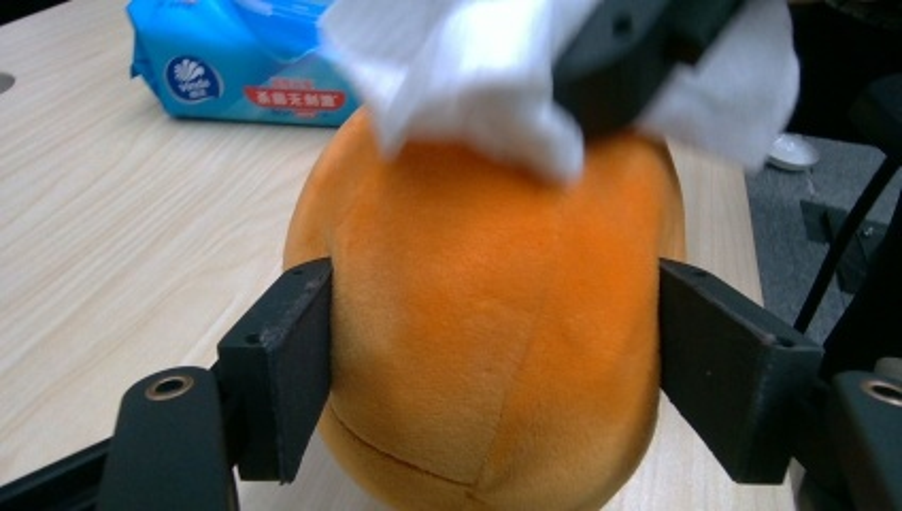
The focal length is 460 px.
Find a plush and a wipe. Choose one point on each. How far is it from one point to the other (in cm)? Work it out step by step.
Plush: at (490, 409), depth ≈ 7.3 cm
Wipe: at (445, 60), depth ≈ 6.5 cm
Gap across the image ≈ 5.2 cm
Depth gap = 7.3 - 6.5 = 0.8 cm
Total distance = √(gap across the image² + depth gap²) = √(5.2² + 0.8²) = 5.3 cm
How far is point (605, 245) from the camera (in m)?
0.08
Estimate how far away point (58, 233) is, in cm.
23.2
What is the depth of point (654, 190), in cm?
8.5
